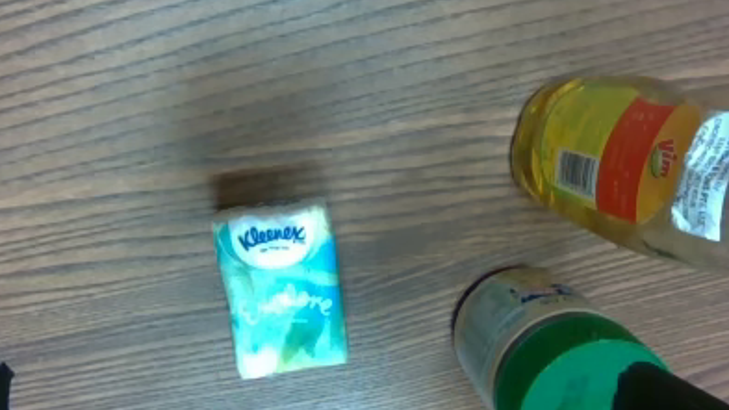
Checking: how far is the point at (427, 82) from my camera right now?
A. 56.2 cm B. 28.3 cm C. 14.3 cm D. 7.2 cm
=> B.
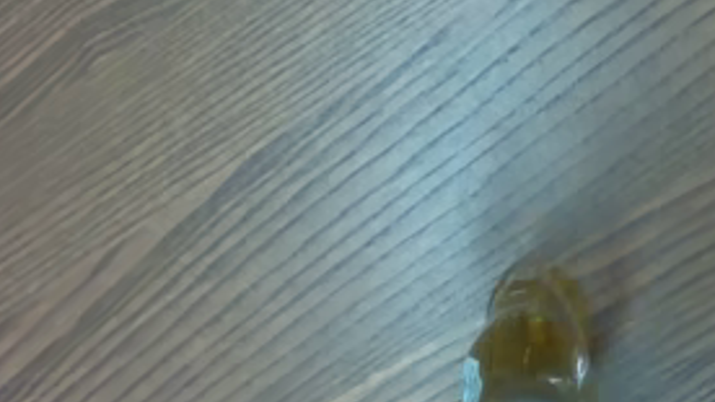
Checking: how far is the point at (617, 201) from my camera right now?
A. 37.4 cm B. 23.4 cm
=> A.
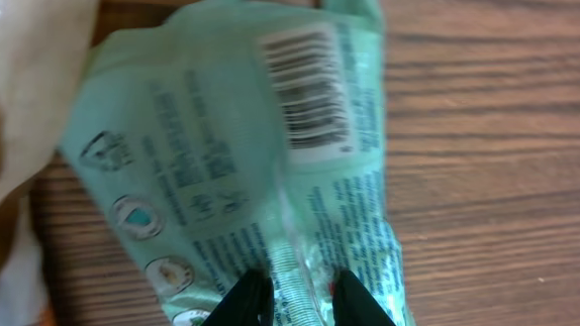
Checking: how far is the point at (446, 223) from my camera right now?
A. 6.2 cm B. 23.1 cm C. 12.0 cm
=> C.
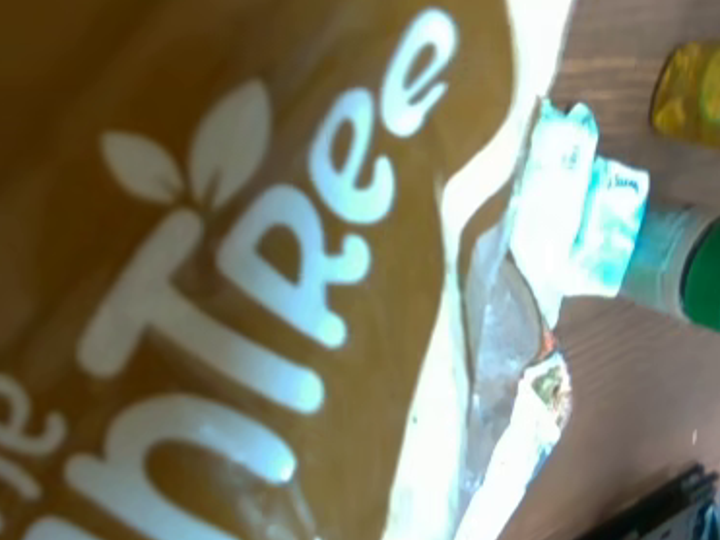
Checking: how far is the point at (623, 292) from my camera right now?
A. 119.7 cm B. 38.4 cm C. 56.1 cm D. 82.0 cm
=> B.
